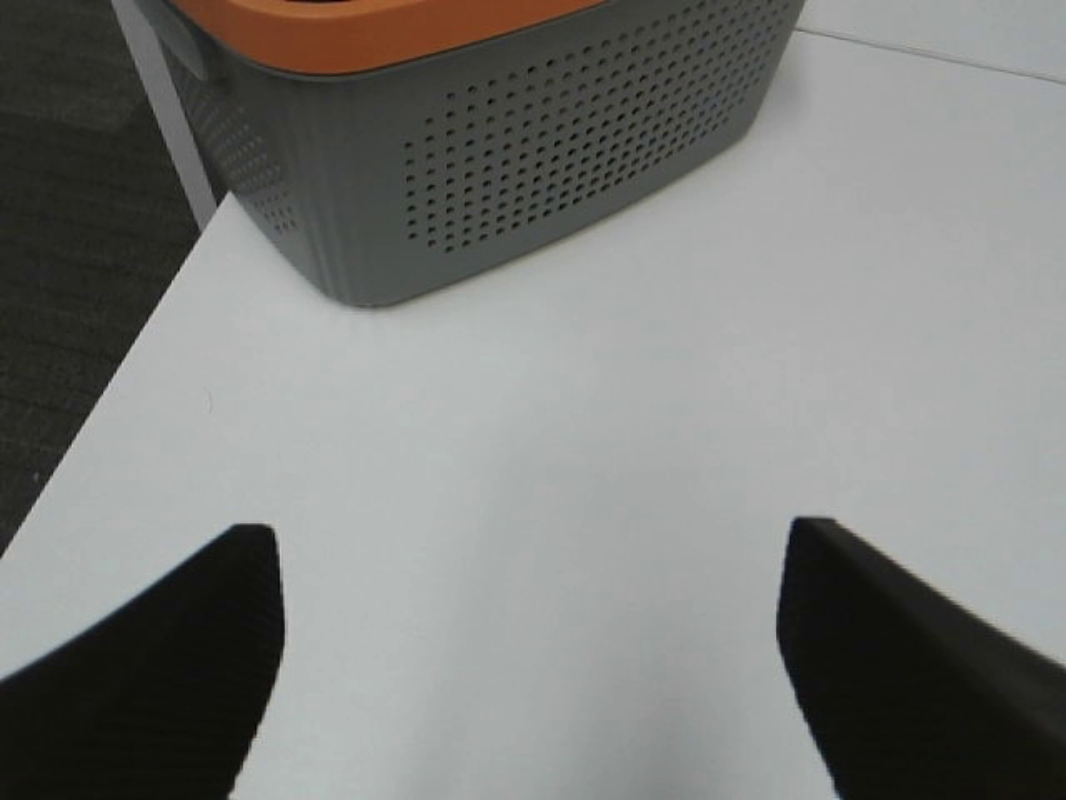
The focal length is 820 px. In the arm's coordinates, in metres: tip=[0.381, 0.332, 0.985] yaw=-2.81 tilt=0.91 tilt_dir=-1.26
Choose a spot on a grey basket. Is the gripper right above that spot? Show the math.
Grey basket: at (408, 175)
Going straight down, the gripper lands at: (491, 765)
Error right in the picture: about -0.047 m
Error up in the picture: about 0.237 m
Picture right, in the arm's axes = (cos(yaw), sin(yaw)) = (cos(-2.81), sin(-2.81)) = (-0.946, -0.326)
Picture up, in the arm's axes = (-sin(yaw), cos(yaw)) = (0.326, -0.946)
Move = error right * picture right + error up * picture up = -0.047 * (-0.946, -0.326) + 0.237 * (0.326, -0.946) = (0.122, -0.209) m
Target = tip + move = (0.381, 0.332) + (0.122, -0.209) = (0.503, 0.123) m
Distance to move = sqrt(0.122^2 + (-0.209)^2) = 0.242 m
Lined up (within 0.02 m)? 0.242 >= 0.02, so no
